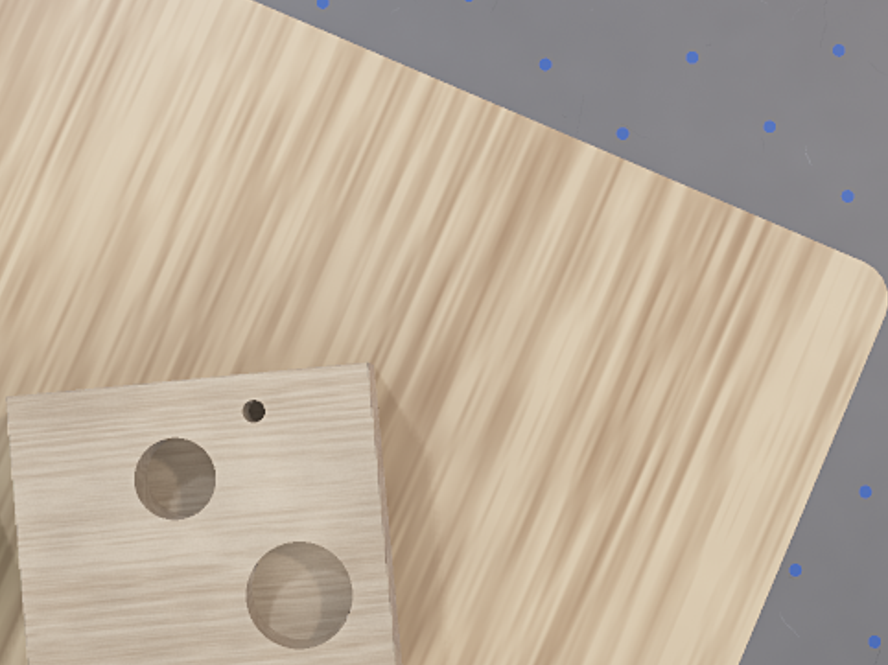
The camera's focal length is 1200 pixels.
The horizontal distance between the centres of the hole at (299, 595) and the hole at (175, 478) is 5.7 cm.
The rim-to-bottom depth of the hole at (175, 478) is 1.9 cm.
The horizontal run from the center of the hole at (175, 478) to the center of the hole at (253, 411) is 3.5 cm.
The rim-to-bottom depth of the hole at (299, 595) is 1.5 cm.
